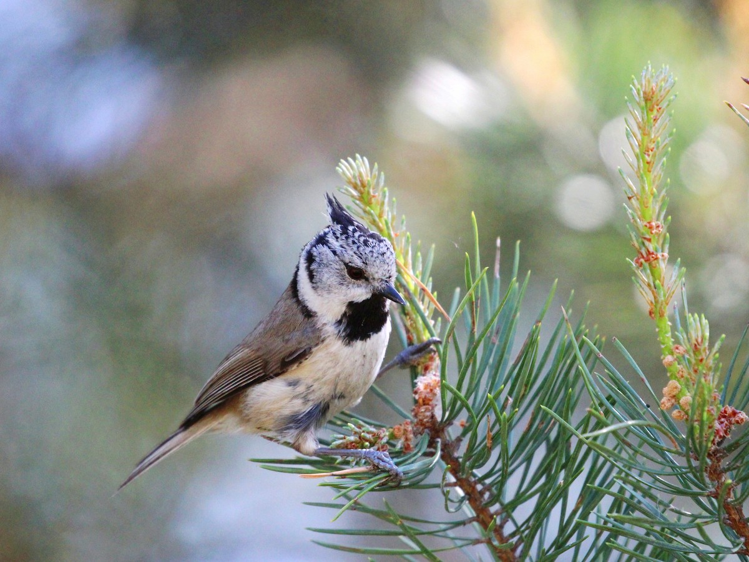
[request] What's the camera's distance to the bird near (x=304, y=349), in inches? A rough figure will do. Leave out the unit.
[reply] 11
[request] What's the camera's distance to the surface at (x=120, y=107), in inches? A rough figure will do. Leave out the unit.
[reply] 12
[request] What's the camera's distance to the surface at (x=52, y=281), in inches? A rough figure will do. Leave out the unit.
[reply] 11
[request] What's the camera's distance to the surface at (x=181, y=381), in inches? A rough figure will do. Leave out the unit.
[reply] 12
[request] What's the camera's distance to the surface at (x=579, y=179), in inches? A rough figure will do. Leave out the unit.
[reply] 10
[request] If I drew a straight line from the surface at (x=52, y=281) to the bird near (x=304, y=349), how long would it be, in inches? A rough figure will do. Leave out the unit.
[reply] 3
